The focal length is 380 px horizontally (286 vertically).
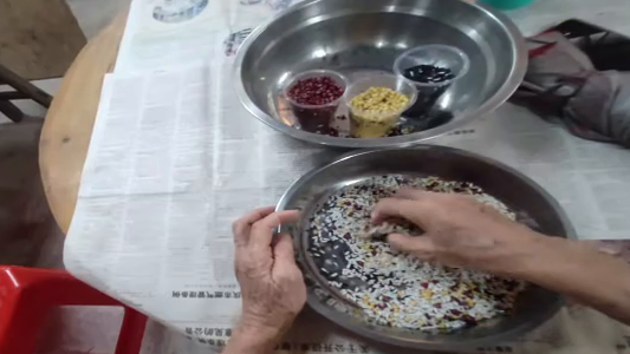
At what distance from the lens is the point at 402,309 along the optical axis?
36.3 centimetres

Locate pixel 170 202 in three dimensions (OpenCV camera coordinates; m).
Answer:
(-0.169, 0.038, 0.421)

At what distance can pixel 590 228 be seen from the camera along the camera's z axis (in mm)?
431

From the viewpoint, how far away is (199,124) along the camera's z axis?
0.481 m

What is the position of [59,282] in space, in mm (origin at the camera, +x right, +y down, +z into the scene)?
(-363, 199, 454)

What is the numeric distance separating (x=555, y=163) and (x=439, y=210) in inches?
7.57

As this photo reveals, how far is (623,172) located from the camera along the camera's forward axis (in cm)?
46.3

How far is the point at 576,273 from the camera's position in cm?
29.1

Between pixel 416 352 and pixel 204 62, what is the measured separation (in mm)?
523

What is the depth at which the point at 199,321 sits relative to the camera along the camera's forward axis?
34.4cm

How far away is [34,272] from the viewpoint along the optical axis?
0.454 meters

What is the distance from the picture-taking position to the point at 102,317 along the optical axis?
2.656ft

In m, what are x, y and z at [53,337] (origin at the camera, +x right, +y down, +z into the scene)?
(-0.643, 0.533, 0.760)

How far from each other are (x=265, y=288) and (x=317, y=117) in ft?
0.797

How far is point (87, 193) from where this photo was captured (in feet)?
1.395
